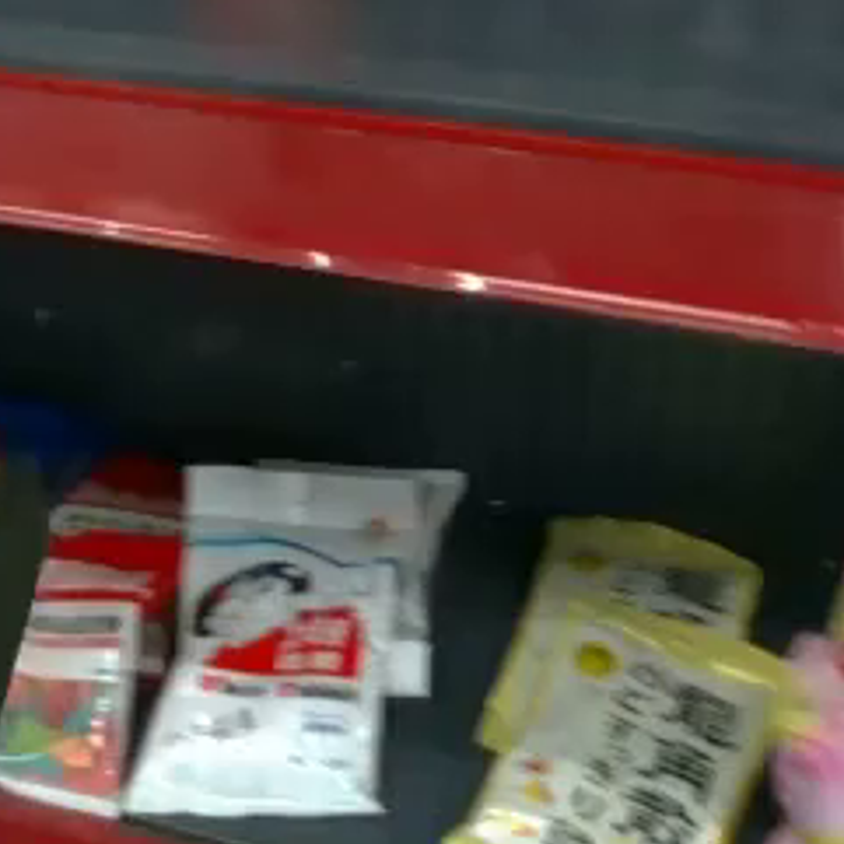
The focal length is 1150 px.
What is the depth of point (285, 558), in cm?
67.3
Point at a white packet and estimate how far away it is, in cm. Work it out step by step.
Pixel: (264, 740)
Edge pixels: (185, 634), (383, 661)
Size in pixels = √((383 − 185)² + (661 − 634)²) = 200 px
Real size ≈ 11.2 cm
Distance = focal length × real size / size in pixels = 1150 × 11.2 / 200 = 64.4 cm
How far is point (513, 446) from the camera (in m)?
0.732
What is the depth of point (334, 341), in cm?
71.5
